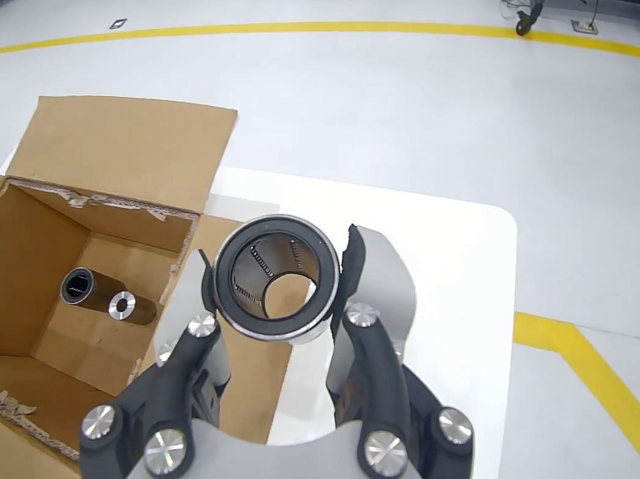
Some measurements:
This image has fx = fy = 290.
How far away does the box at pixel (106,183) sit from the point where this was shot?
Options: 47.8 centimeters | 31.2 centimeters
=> 31.2 centimeters
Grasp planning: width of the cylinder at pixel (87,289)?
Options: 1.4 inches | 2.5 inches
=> 2.5 inches
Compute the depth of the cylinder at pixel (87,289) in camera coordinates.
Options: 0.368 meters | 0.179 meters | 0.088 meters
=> 0.368 meters
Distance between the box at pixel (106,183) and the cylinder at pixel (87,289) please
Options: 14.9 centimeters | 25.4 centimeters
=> 14.9 centimeters
